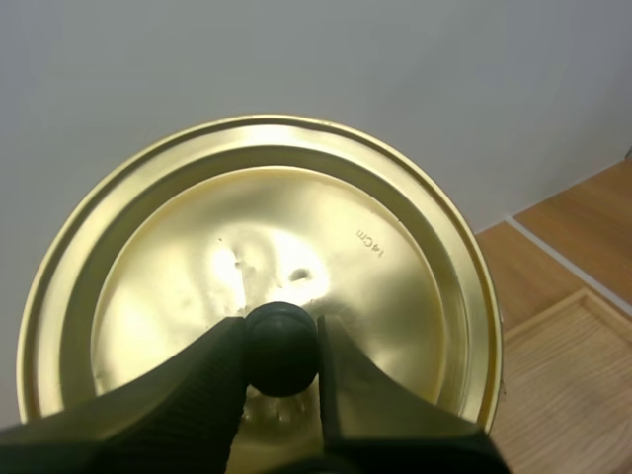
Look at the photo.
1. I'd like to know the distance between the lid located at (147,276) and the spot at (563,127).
Estimated: 536 millimetres.
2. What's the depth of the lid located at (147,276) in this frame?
The depth is 156 millimetres.
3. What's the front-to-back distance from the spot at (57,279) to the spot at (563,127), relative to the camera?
Approximately 348 millimetres.
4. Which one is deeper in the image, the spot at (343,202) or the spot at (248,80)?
Looks like the spot at (248,80).
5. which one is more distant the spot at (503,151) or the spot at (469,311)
It would be the spot at (503,151).
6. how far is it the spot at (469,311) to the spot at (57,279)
Looks like 162 millimetres.
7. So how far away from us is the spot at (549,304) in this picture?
479 millimetres or so.
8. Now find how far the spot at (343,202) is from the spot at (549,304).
About 430 millimetres.
